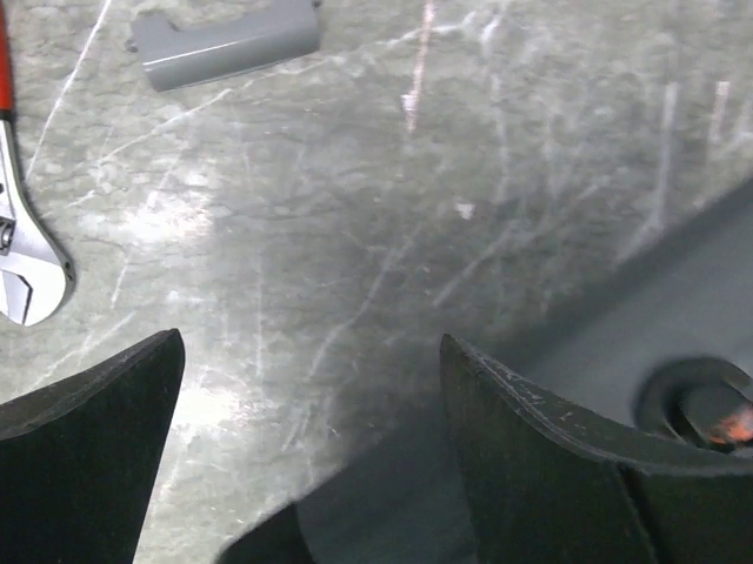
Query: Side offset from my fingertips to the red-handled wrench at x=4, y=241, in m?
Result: 0.192 m left
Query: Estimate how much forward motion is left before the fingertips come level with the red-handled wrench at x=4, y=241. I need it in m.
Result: About 0.129 m
